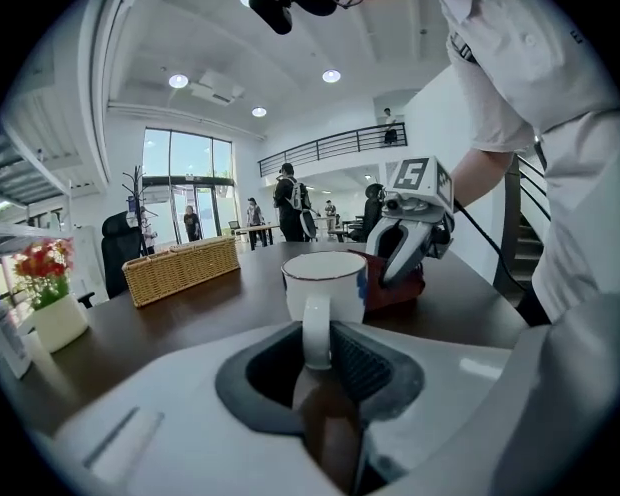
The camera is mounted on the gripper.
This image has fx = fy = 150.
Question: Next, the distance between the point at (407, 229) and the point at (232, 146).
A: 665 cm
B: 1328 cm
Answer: A

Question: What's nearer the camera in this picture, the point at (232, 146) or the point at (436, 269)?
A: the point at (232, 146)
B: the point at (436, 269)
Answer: B

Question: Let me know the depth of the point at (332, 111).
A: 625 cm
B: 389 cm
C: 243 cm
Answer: B

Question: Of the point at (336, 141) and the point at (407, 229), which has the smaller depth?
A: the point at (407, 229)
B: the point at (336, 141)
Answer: A

